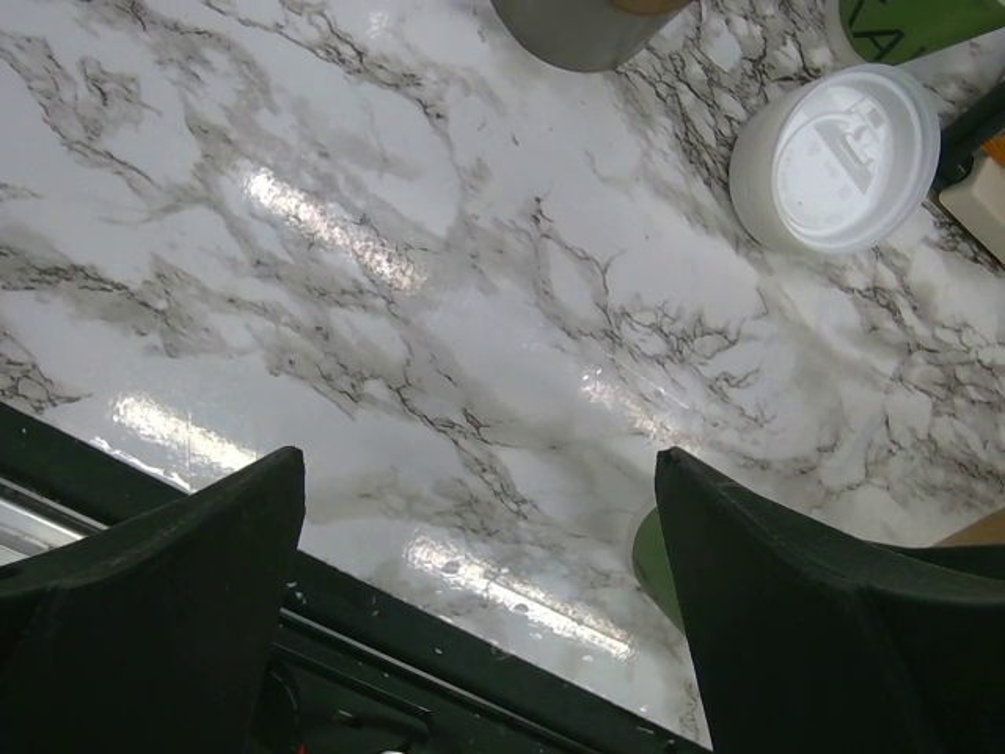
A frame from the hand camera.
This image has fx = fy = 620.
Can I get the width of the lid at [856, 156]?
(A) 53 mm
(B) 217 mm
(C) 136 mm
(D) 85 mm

D

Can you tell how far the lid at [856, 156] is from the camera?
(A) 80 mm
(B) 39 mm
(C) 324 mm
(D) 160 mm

C

